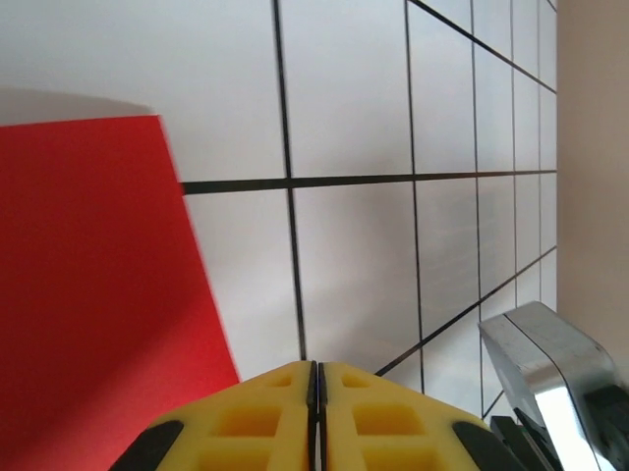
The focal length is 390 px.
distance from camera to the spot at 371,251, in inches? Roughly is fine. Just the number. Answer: 8
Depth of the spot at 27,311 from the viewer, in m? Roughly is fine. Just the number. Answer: 0.09
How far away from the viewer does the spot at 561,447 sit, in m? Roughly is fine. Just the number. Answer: 0.11
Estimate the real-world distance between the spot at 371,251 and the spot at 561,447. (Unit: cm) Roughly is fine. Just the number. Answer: 11
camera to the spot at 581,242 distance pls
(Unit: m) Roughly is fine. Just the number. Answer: 0.56
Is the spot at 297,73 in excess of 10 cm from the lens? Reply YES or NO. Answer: YES
